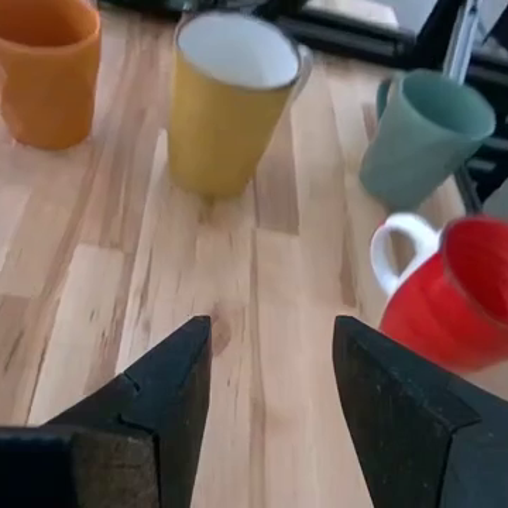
the handle @ 405,223 or the pale blue mug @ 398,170 closer to end-of-arm tool: The handle.
